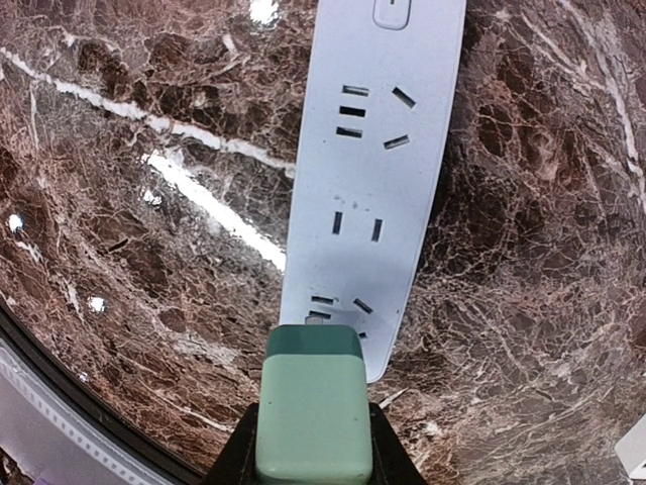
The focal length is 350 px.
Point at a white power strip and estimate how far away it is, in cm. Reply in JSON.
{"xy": [385, 61], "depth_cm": 8.9}
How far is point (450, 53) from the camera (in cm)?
8.5
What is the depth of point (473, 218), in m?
0.128
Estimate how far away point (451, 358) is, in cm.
15.2
